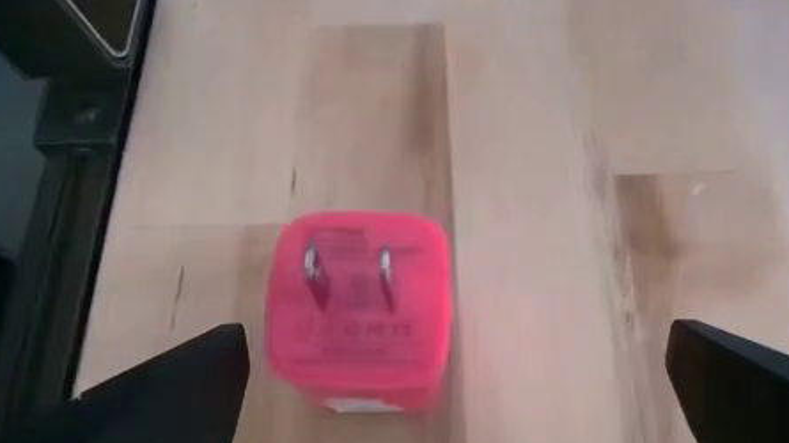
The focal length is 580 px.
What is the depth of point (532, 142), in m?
0.164
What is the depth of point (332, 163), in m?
0.163
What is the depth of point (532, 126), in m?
0.166
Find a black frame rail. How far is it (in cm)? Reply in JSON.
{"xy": [61, 280], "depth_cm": 15.0}
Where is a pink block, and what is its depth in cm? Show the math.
Position in the image: (360, 310)
Opposite edges: (266, 310), (451, 310)
Apparent span = 451 - 266 = 185 px
Physical span ≈ 3.4 cm
Distance = focal length · physical span / apparent span = 580 · 3.4 / 185 = 10.7 cm
